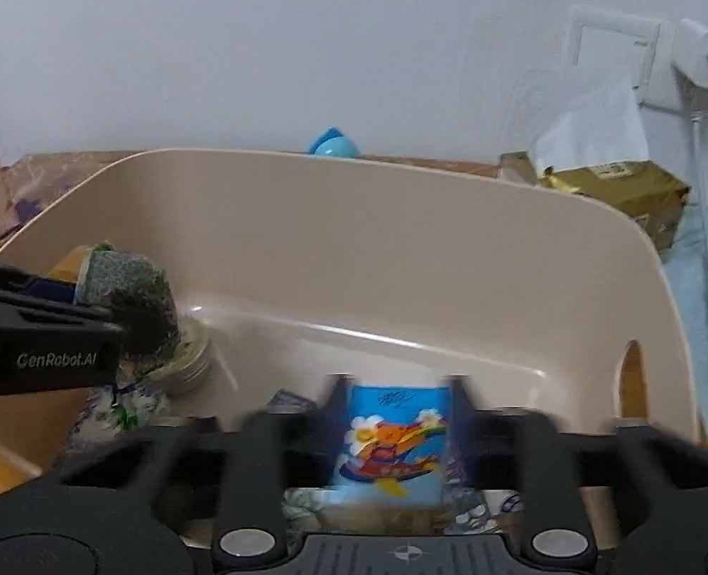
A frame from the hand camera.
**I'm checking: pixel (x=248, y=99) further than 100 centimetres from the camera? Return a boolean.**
False

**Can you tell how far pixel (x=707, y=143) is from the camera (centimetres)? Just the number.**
46.5

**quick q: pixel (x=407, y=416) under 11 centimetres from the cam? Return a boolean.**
False

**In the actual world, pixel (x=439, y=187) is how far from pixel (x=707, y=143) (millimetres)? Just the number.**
400

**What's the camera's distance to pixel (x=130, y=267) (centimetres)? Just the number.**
22.5

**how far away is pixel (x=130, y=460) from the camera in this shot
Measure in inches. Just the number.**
3.2

